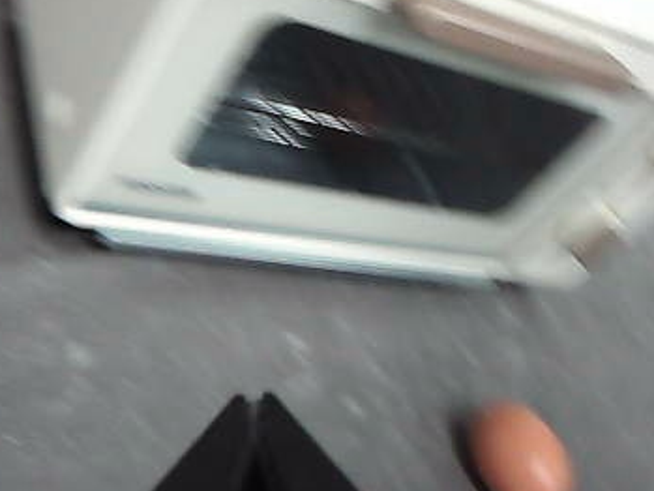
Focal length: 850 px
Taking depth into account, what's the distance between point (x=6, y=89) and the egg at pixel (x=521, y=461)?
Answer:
roughly 0.340 meters
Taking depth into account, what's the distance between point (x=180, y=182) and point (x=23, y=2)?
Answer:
roughly 0.162 meters
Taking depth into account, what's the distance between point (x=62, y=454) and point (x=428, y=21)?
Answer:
roughly 0.222 meters
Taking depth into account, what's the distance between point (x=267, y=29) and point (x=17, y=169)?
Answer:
roughly 0.170 meters
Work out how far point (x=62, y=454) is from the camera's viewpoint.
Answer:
roughly 0.336 meters
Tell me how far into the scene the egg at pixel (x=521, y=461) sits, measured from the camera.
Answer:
roughly 0.440 meters
